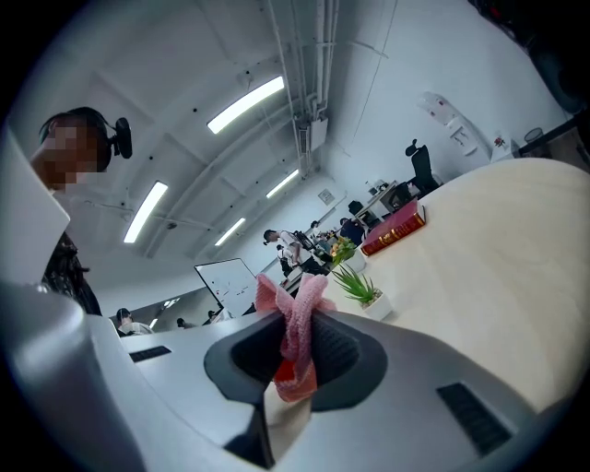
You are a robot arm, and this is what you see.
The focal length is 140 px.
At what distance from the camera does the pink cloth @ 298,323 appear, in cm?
8.8 centimeters from the camera.
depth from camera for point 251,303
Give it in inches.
About 81.9 inches.
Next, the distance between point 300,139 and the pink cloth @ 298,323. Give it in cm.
About 395.4 centimeters apart.
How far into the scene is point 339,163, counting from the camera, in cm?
The camera is 401.1 centimeters from point 339,163.
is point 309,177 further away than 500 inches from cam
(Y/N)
N.
